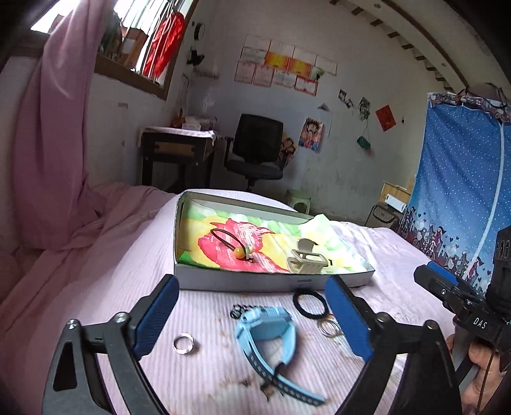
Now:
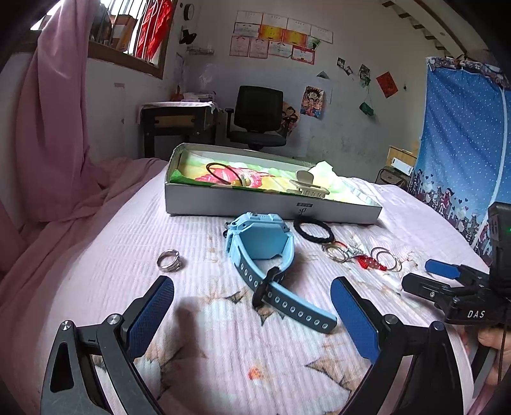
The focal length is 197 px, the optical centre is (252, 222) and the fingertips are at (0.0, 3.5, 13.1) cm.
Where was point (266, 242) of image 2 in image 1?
[271, 329]
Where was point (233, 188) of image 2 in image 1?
[240, 270]
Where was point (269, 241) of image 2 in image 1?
[273, 328]
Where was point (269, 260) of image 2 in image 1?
[271, 341]
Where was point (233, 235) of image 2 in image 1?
[244, 330]
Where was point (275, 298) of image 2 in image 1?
[278, 384]
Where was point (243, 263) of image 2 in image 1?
[253, 356]
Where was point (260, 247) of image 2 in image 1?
[266, 334]
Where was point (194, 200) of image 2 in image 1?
[202, 280]
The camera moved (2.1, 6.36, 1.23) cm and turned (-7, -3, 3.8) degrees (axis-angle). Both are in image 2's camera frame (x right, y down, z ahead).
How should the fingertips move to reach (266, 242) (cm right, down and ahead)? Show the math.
Match in image 1: (271, 329)
Lens distortion: too large to triangulate
Depth ≈ 16.1 cm
Right of the camera = (x − centre x) × depth / focal length = (266 − 252) × 16.1 / 197 = 1.1 cm
Down from the camera = (y − centre y) × depth / focal length = (242 − 222) × 16.1 / 197 = 1.6 cm
From the fingertips = (right, down, depth) − fingertips = (1.1, 1.6, 16.1) − (0.0, 3.5, 13.1) = (1.1, -1.9, 3.0) cm
Would closing now pinch that exact spot? no
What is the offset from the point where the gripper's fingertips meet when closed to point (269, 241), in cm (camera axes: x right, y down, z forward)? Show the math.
Match in image 1: (273, 328)
Lens distortion: too large to triangulate
Depth ≈ 16.2 cm
Right of the camera = (x − centre x) × depth / focal length = (269 − 252) × 16.2 / 197 = 1.4 cm
Down from the camera = (y − centre y) × depth / focal length = (241 − 222) × 16.2 / 197 = 1.6 cm
From the fingertips = (right, down, depth) − fingertips = (1.4, 1.6, 16.2) − (0.0, 3.5, 13.1) = (1.4, -1.9, 3.1) cm
Would closing now pinch that exact spot? no
